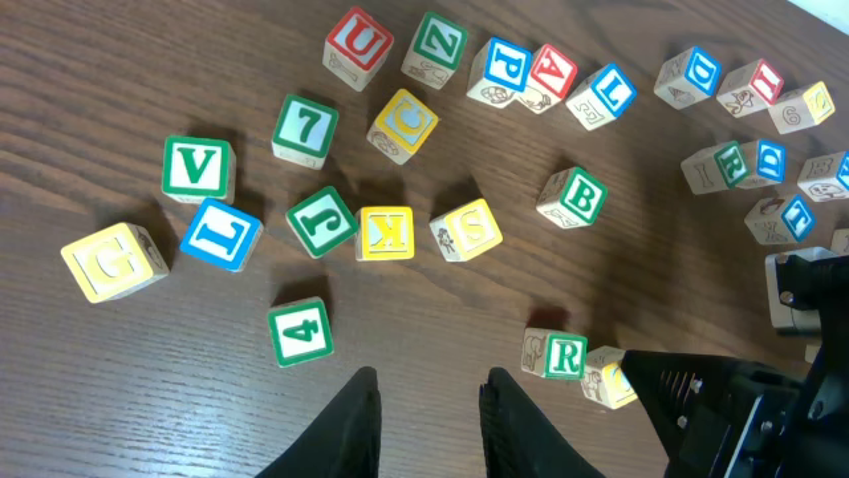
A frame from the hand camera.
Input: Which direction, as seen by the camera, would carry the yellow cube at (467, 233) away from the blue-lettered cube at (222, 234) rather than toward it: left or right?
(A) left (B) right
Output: (B) right
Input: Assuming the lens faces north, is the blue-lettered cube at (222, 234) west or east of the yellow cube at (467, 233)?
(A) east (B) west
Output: (B) west
